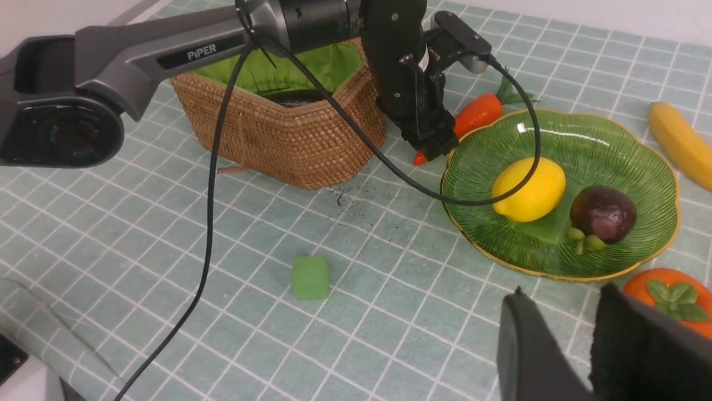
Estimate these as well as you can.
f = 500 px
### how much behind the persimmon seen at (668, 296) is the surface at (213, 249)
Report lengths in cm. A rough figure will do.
~16 cm.

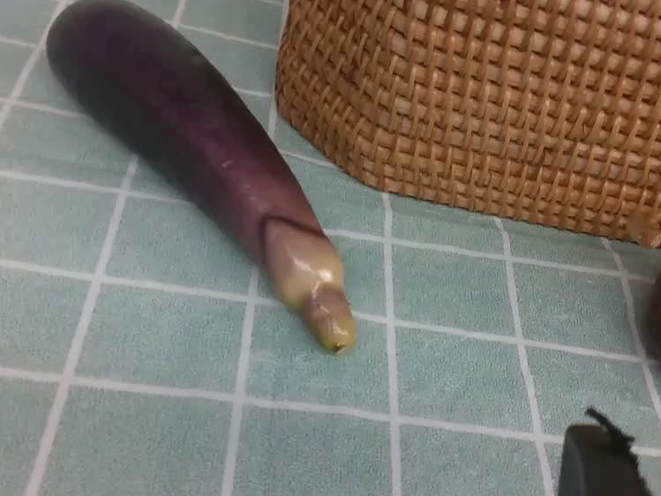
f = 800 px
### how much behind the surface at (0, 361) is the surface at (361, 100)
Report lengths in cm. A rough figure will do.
~7 cm.

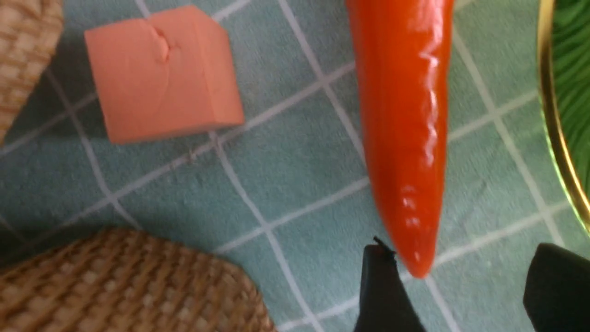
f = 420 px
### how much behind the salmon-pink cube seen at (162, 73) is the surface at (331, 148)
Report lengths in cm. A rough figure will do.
~4 cm.

